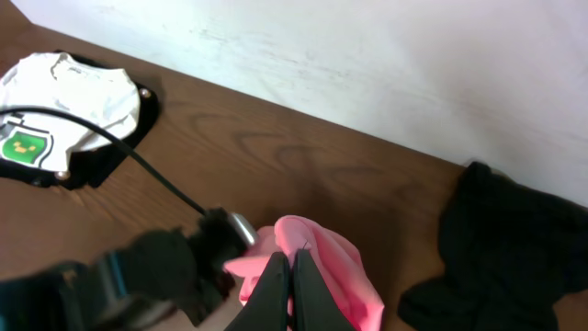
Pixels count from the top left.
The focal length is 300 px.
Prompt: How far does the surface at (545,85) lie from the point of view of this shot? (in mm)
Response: 355 mm

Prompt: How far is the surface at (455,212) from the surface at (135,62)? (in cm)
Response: 76.9 cm

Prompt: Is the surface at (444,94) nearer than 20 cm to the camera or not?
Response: No

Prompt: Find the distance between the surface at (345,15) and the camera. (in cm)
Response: 38.8 cm

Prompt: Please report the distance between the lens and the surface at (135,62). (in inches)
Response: 28.6 in

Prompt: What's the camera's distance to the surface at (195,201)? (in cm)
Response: 55.7 cm

